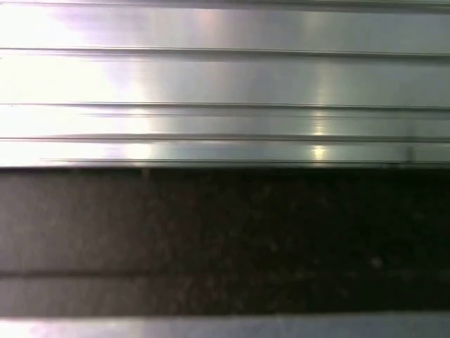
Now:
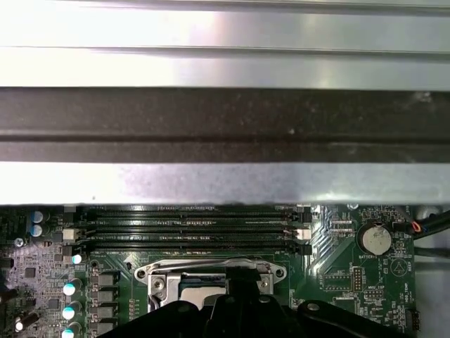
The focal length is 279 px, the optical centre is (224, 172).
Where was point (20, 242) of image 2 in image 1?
out of view
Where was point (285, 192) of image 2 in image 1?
out of view
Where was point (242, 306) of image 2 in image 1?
out of view
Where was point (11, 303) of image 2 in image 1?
out of view
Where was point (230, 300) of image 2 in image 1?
out of view
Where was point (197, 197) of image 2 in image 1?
out of view
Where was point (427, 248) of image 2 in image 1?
out of view
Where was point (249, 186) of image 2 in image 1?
out of view
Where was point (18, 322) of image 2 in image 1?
out of view
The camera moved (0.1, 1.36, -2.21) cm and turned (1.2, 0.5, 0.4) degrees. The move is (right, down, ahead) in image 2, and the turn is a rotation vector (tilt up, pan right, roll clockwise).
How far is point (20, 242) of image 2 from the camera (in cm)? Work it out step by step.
Same point in image 1: out of view, so can't triangulate
Estimated depth ≈ 18.4 cm
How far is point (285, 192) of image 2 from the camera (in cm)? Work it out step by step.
Same point in image 1: out of view, so can't triangulate
Estimated depth ≈ 4.4 cm
